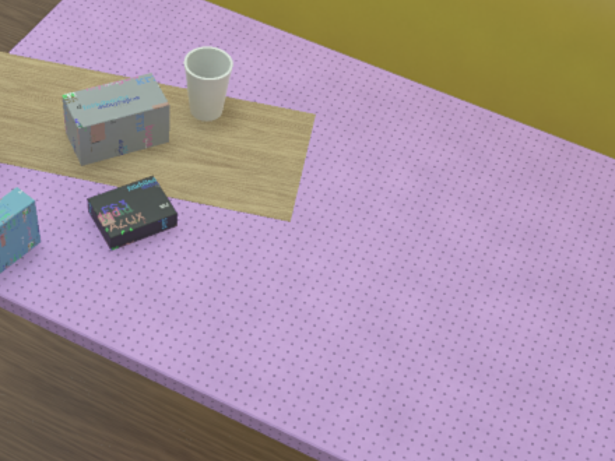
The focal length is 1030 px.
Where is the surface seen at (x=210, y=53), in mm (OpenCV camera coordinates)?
(-132, -241, 1399)

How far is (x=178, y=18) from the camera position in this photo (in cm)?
155.6

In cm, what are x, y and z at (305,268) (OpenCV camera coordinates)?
(-0.3, 4.8, 128.6)

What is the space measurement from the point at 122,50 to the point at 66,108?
0.674ft

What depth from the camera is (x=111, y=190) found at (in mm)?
1293

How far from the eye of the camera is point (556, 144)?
4.842 feet

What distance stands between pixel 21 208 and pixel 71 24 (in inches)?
17.12

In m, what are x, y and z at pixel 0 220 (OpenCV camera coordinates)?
(-0.355, -0.012, 1.177)

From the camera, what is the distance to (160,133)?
137.1 centimetres

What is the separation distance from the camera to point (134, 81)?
4.454ft

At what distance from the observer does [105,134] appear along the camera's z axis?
1.325 m

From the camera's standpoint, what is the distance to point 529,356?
48.87 inches

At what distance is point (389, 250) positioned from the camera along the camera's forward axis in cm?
131.9

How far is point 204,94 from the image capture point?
4.522ft
